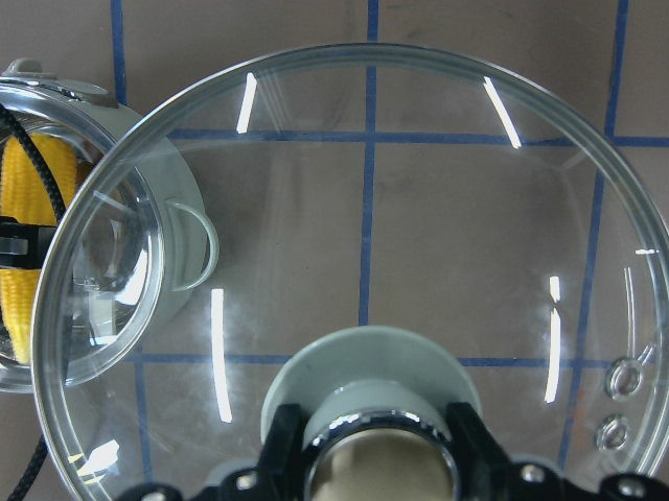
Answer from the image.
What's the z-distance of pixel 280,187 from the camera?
roughly 0.486 m
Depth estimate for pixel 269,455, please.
roughly 0.123 m
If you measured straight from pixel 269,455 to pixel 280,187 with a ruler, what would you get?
roughly 0.383 m
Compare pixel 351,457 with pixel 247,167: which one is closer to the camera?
pixel 351,457
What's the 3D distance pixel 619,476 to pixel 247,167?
roughly 0.422 m
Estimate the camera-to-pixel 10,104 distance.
roughly 0.355 m
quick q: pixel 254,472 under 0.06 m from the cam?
no
